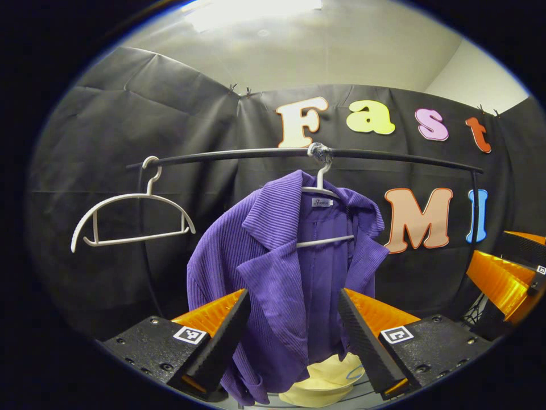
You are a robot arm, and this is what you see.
pixel of the purple shirt: [284, 279]
viewer distance to the point at [289, 131]: 0.804 m
the point at [369, 320] distance from viewpoint: 0.075 m
